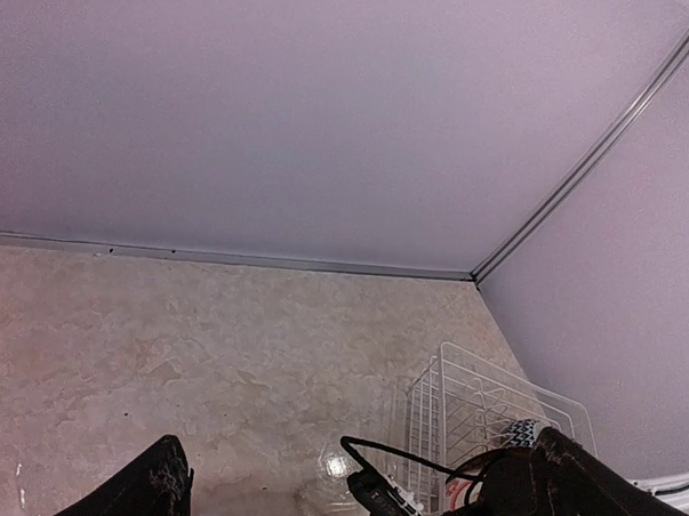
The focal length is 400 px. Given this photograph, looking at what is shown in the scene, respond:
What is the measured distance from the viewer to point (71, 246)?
0.51 meters

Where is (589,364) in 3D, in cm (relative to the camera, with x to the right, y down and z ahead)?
(56.8, 24.9, 79.9)

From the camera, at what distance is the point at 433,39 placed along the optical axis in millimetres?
486

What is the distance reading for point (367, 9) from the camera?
42.8cm

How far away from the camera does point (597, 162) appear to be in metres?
0.82

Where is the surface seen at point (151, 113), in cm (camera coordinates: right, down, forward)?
(-24.0, -17.8, 44.0)

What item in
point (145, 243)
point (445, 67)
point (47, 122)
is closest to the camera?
point (47, 122)

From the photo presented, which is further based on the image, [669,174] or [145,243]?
[669,174]

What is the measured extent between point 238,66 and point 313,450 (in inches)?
19.65

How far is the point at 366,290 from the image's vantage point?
78.0 cm

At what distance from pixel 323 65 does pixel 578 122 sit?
22.77 inches

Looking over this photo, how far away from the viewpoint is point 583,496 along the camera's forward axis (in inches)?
2.53

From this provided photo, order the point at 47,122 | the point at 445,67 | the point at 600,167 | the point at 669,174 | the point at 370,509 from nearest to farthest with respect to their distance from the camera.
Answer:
the point at 370,509 < the point at 47,122 < the point at 445,67 < the point at 669,174 < the point at 600,167

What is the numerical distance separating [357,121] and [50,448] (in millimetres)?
580

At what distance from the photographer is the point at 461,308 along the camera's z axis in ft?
2.98

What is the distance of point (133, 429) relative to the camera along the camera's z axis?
0.40 metres

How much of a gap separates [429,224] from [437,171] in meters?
0.15

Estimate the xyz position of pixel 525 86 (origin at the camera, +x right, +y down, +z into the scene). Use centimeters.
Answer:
(30.8, -29.6, 60.3)

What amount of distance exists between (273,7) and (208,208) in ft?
1.04

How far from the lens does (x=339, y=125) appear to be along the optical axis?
0.56 meters

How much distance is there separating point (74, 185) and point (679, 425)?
117.2 centimetres

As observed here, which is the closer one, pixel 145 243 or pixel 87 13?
pixel 87 13

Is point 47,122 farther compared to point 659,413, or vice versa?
point 659,413
